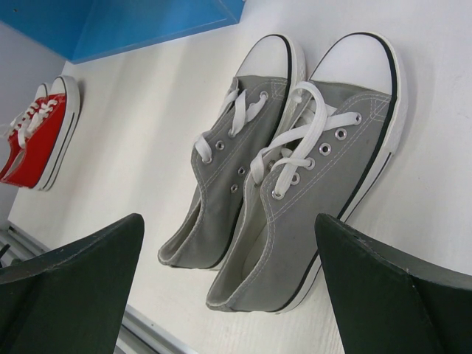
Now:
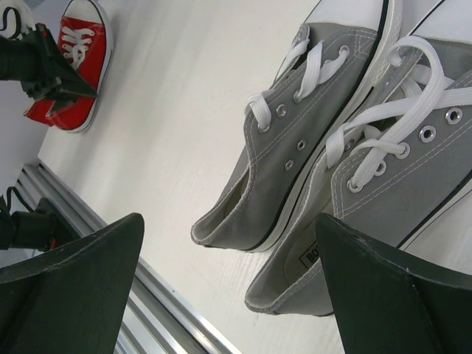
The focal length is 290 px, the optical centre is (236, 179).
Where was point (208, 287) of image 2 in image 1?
[182, 312]
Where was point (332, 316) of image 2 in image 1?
[289, 313]
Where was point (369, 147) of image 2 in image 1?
[283, 163]
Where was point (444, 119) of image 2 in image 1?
[334, 137]
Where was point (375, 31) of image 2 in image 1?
[285, 78]
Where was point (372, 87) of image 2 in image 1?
[290, 119]
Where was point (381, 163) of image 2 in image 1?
[295, 174]
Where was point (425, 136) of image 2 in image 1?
[324, 150]
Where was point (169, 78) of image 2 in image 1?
[132, 131]
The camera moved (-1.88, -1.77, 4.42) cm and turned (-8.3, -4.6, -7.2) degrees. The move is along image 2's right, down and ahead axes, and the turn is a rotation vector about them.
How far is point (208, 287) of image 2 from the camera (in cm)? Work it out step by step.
Match in image 1: (182, 312)
Lens distortion: small
Corrected for the turn = (182, 312) rotated by (8.3, 4.6, 7.2) degrees = (195, 257)
Shift in y = 257 − 287 = -30 px
Pixels from centre = 257 − 179 = 78 px
Depth = (focal length × move down − pixels from centre × move ahead) / shift = (290 × (-1.77) − 78 × 4.42) / (-30) = (-513.3 − 344.76) / (-30) = -858.06 / (-30) = 28.6 cm
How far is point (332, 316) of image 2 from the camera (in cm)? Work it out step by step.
Match in image 1: (289, 313)
Lens distortion: small
Corrected for the turn = (289, 313) rotated by (8.3, 4.6, 7.2) degrees = (296, 273)
Shift in y = 273 − 316 = -43 px
Pixels from centre = 273 − 179 = 94 px
Depth = (focal length × move down − pixels from centre × move ahead) / shift = (290 × (-1.77) − 94 × 4.42) / (-43) = (-513.3 − 415.48) / (-43) = -928.78 / (-43) = 21.6 cm
